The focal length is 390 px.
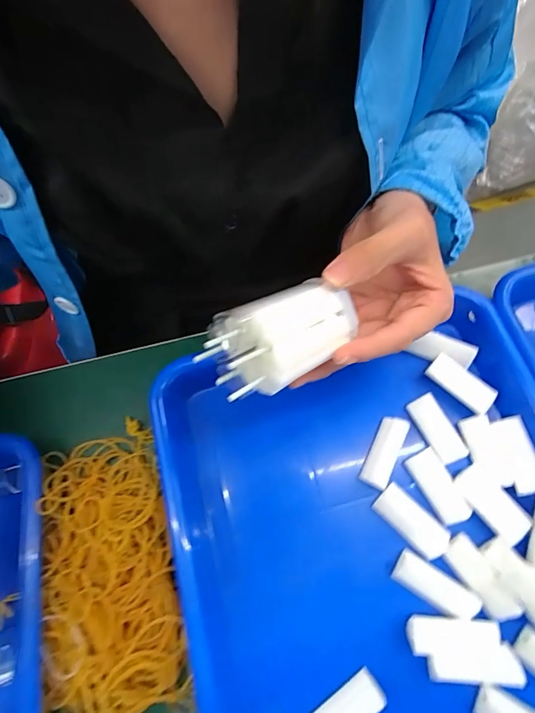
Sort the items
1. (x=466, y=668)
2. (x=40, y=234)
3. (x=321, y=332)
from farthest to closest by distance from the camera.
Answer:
(x=40, y=234), (x=466, y=668), (x=321, y=332)

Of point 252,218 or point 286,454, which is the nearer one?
point 252,218

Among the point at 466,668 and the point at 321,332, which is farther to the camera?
the point at 466,668

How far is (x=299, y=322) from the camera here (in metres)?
0.173

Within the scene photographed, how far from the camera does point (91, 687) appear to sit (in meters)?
0.224

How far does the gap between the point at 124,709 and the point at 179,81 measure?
0.339m

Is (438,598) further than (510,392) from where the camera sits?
No

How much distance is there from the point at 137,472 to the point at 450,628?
213 mm

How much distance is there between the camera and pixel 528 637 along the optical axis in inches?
8.66

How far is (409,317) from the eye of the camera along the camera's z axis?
0.670ft

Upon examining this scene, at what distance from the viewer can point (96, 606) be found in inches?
8.84

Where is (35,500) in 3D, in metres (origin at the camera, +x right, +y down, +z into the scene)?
(-0.150, 0.094, 0.253)

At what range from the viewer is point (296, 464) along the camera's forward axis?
0.905ft

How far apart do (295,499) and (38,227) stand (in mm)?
242

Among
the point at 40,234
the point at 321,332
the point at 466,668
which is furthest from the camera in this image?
the point at 40,234

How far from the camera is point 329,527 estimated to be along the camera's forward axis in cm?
26.0

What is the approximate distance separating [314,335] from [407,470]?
5.55 inches

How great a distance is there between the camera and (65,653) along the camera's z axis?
0.750 feet

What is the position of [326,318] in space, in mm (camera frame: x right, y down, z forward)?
(27, -17, 180)

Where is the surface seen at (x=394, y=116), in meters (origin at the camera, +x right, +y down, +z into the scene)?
(0.069, -0.130, 0.211)

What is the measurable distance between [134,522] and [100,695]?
0.089m

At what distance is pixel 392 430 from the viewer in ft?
0.855

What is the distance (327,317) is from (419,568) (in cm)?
17.1
